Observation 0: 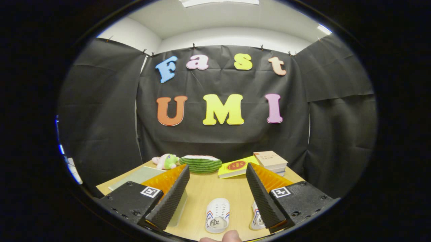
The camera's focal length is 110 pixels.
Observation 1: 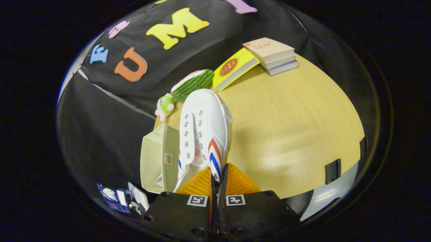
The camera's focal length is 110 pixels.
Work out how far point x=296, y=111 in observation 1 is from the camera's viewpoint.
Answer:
303 millimeters.
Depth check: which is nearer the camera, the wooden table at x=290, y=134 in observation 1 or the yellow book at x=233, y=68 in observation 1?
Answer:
The wooden table.
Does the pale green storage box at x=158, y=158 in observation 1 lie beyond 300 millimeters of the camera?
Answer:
Yes.
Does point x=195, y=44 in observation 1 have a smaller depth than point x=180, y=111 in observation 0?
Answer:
Yes.
